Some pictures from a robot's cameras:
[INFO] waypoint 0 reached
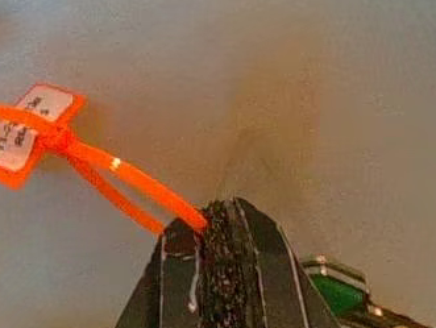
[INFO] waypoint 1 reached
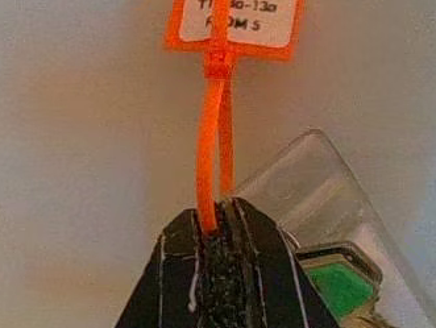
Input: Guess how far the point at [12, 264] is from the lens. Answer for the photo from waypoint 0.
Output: 5.1 inches
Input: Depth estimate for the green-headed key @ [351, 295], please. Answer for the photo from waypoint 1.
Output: 4.5 inches
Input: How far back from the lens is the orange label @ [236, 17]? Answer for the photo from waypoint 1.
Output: 3.8 inches
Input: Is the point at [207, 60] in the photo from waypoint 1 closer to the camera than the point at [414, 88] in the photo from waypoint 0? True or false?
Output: true
